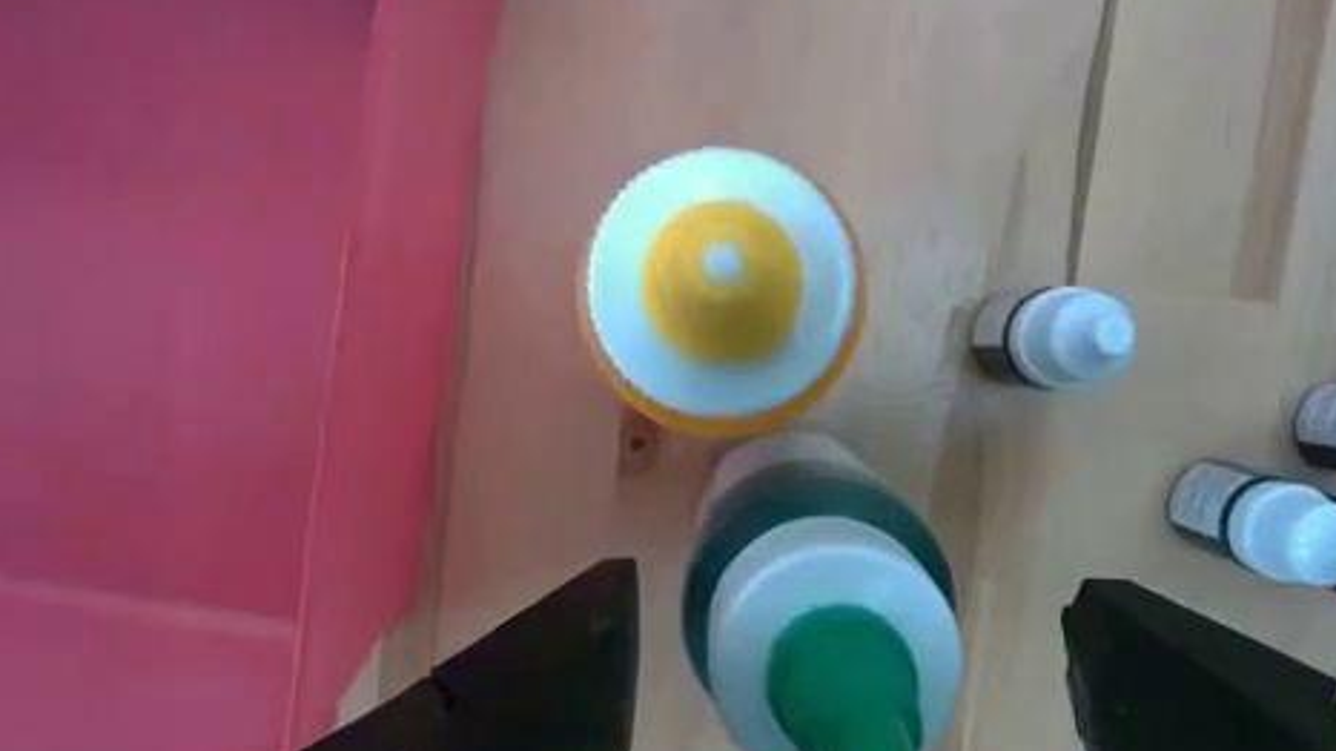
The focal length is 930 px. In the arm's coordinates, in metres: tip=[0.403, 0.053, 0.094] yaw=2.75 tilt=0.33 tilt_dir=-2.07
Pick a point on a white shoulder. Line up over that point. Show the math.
White shoulder: at (749, 594)
Spot straight below the gripper: (864, 606)
Offset right in the image ≈ -0.013 m
Offset up in the image ≈ 0.003 m
Image right, in the arm's axes = (cos(yaw), sin(yaw)) = (cos(2.75), sin(2.75)) = (-0.924, 0.382)
Image up, in the arm's axes = (-sin(yaw), cos(yaw)) = (-0.382, -0.924)
Move = offset right × image right + offset up × image up = -0.013 × (-0.924, 0.382) + 0.003 × (-0.382, -0.924) = (0.011, -0.008) m
Target = tip + move = (0.403, 0.053) + (0.011, -0.008) = (0.414, 0.045) m
Length of the move = √(0.011² + (-0.008)²) = 0.014 m
Lined up before the move (within 0.02 m)? 0.014 < 0.02, so yes
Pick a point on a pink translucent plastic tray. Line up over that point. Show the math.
Pink translucent plastic tray: at (113, 293)
Spot straight below the gripper: (864, 606)
Offset right in the image ≈ -0.137 m
Offset up in the image ≈ 0.046 m
Image right, in the arm's axes = (cos(yaw), sin(yaw)) = (cos(2.75), sin(2.75)) = (-0.924, 0.382)
Image up, in the arm's axes = (-sin(yaw), cos(yaw)) = (-0.382, -0.924)
Move = offset right × image right + offset up × image up = -0.137 × (-0.924, 0.382) + 0.046 × (-0.382, -0.924) = (0.109, -0.095) m
Target = tip + move = (0.403, 0.053) + (0.109, -0.095) = (0.512, -0.042) m
Length of the move = √(0.109² + (-0.095)²) = 0.145 m
Lined up before the move (within 0.02 m)? 0.145 ≥ 0.02, so no
